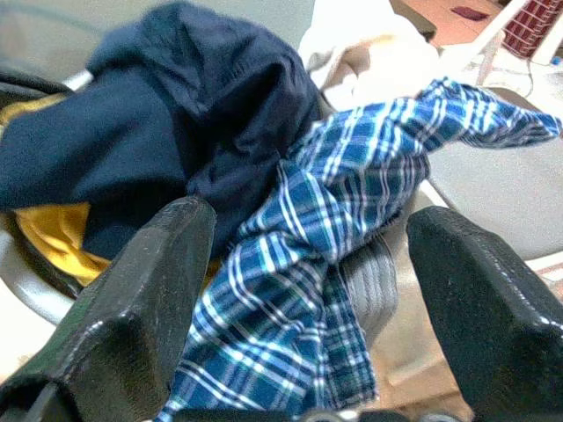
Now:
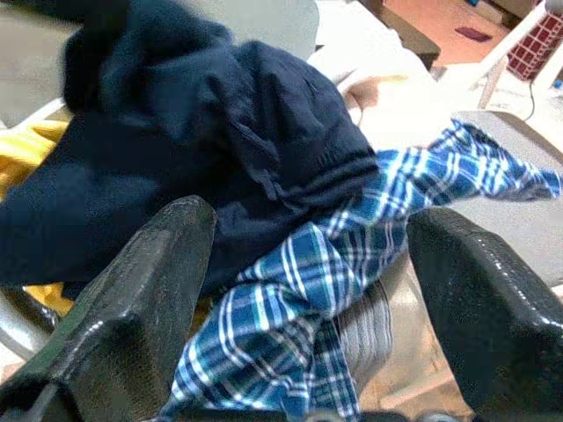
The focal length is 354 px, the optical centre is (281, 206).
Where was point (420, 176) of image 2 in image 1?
[407, 121]
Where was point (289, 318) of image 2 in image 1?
[293, 260]
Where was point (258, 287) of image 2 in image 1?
[262, 237]
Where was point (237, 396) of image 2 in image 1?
[251, 339]
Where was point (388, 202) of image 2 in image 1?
[378, 146]
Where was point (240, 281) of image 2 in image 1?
[245, 235]
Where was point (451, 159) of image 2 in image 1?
[438, 105]
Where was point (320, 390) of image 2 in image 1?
[331, 340]
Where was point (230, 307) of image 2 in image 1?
[238, 258]
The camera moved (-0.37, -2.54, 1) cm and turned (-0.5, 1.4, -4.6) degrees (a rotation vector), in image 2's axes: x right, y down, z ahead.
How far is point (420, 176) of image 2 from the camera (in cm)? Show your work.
Match in image 1: (407, 121)
Lens distortion: small
Corrected for the turn = (407, 121) rotated by (0.5, -1.4, 4.6) degrees = (404, 128)
Parallax in y = 128 - 176 = -48 px
Pixels from centre = 128 - 206 = -78 px
Depth = (focal length * move down - pixels from centre * move ahead) / parallax = (354 * (-2.54) - (-78) * 1) / (-48) = (-899.16 - (-78)) / (-48) = -821.16 / (-48) = 17.1 cm
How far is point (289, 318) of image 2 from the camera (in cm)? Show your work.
Match in image 1: (293, 260)
Lens distortion: small
Corrected for the turn = (293, 260) rotated by (0.5, -1.4, 4.6) degrees = (280, 257)
Parallax in y = 257 - 318 = -61 px
Pixels from centre = 257 - 206 = 51 px
Depth = (focal length * move down - pixels from centre * move ahead) / parallax = (354 * (-2.54) - 51 * 1) / (-61) = (-899.16 - 51) / (-61) = -950.16 / (-61) = 15.6 cm
